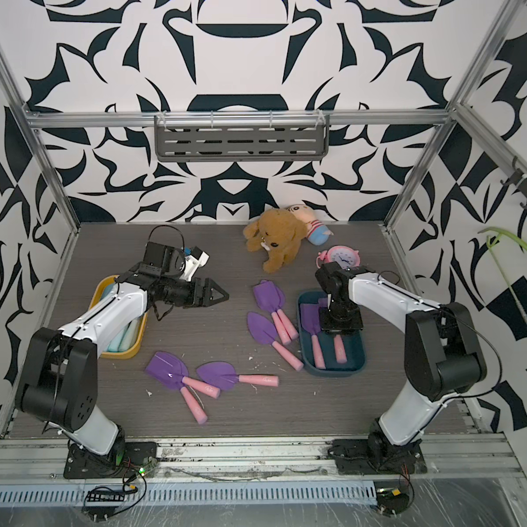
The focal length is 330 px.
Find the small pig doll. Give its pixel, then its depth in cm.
(319, 233), 111.9 cm
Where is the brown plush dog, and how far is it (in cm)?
(279, 233), 97.0 cm
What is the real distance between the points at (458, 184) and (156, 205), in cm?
94.1
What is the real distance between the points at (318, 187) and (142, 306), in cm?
80.8
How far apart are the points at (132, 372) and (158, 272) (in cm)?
34.3
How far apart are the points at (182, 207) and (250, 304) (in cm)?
45.1
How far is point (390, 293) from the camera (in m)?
0.595
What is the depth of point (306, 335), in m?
0.960
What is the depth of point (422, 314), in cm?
50.7
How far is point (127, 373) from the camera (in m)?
0.881
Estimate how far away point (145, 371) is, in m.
0.872
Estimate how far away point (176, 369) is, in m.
0.886
